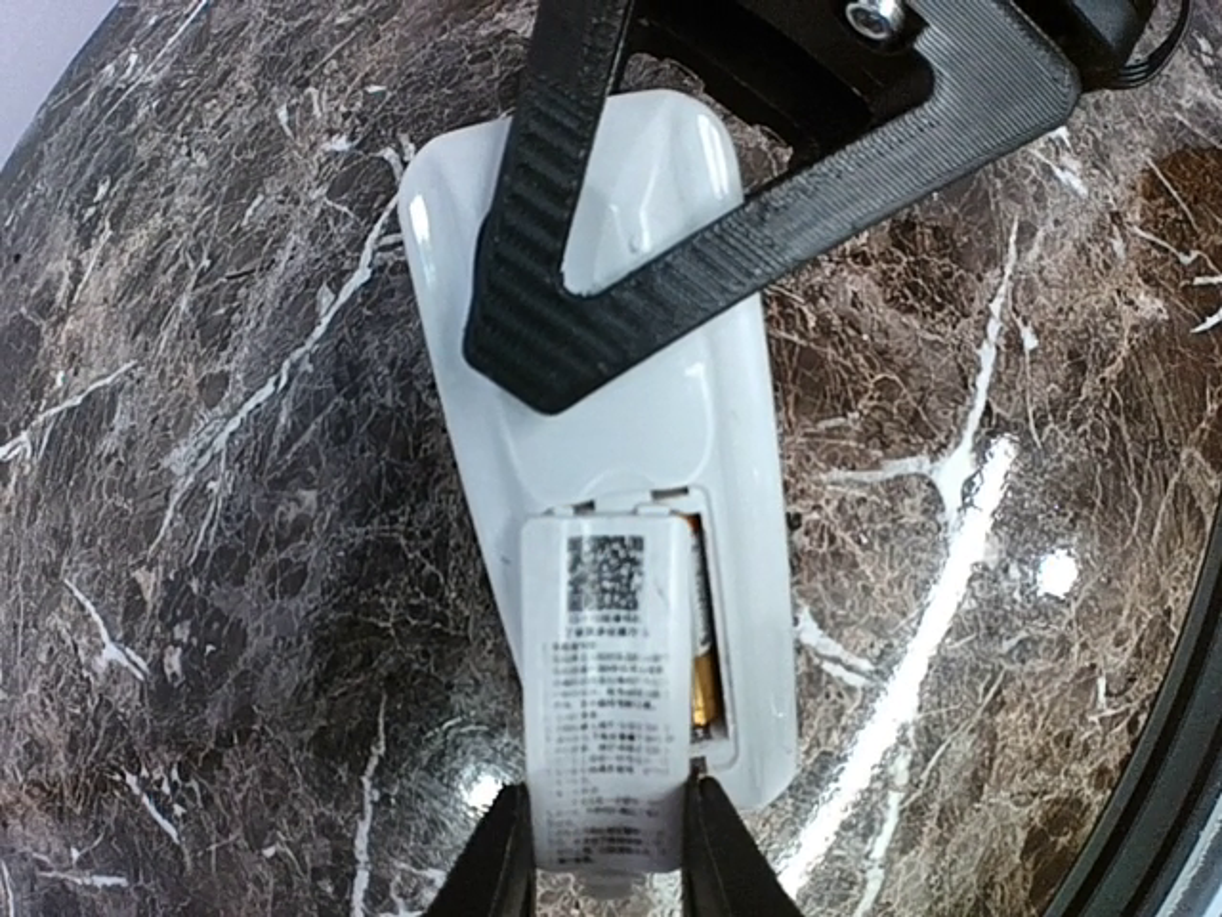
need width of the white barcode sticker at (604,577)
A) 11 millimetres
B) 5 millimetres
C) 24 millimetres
C
